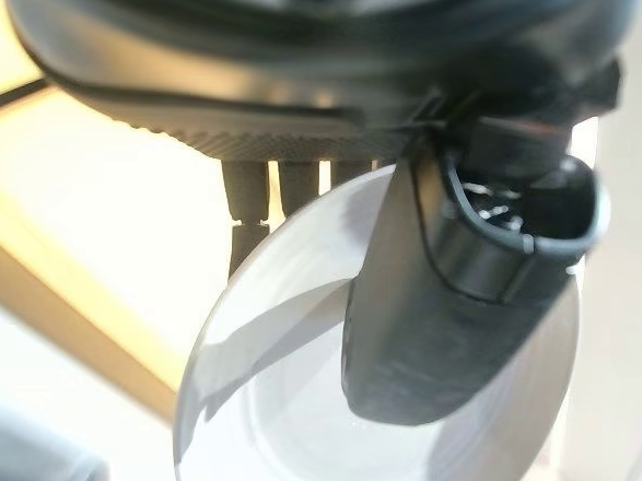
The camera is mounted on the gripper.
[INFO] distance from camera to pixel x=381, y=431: 5.6 in
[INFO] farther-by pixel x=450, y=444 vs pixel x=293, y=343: 1.7 in
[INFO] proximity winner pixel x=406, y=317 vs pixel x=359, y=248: pixel x=406, y=317
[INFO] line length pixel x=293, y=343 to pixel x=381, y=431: 2.6 in
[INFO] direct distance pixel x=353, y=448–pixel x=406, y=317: 4.4 in
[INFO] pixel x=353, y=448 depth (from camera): 5.5 in
